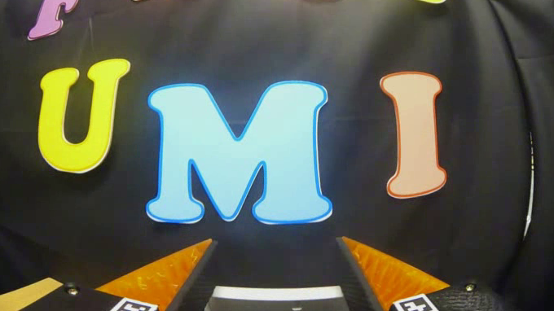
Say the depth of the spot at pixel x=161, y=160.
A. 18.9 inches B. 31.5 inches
A
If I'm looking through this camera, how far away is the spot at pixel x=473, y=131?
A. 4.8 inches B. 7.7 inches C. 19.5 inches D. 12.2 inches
C
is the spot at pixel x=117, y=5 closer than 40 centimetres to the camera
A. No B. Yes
A
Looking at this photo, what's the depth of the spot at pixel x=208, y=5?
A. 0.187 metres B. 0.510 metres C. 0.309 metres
B
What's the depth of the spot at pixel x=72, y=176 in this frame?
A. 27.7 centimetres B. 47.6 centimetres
B
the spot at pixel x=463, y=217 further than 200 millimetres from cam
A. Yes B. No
A
